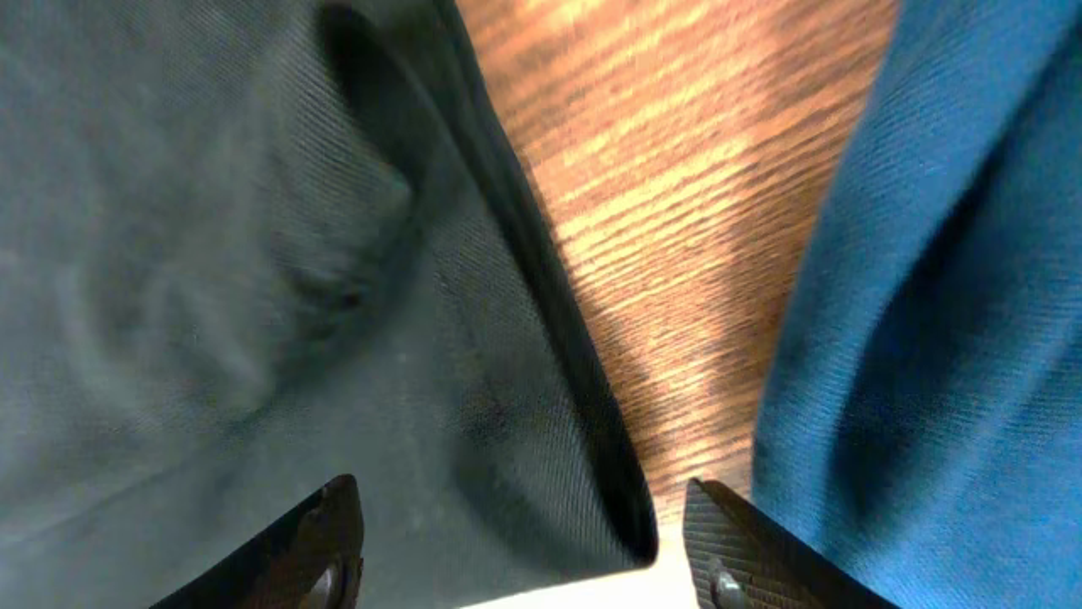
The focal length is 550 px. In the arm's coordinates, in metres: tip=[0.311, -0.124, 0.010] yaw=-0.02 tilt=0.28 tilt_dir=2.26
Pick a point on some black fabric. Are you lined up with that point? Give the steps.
Black fabric: at (181, 193)
Spot straight below the gripper: (550, 458)
Offset right in the image ≈ -0.083 m
Offset up in the image ≈ 0.052 m
Image right, in the arm's axes = (cos(yaw), sin(yaw)) = (cos(-0.02), sin(-0.02)) = (1.000, -0.020)
Image up, in the arm's axes = (-sin(yaw), cos(yaw)) = (0.020, 1.000)
Move = offset right * image right + offset up * image up = -0.083 * (1.000, -0.020) + 0.052 * (0.020, 1.000) = (-0.082, 0.054) m
Target = tip + move = (0.311, -0.124) + (-0.082, 0.054) = (0.229, -0.070) m
Length of the move = sqrt((-0.082)^2 + 0.054^2) = 0.098 m
Lined up (within 0.02 m)? 0.098 >= 0.02, so no
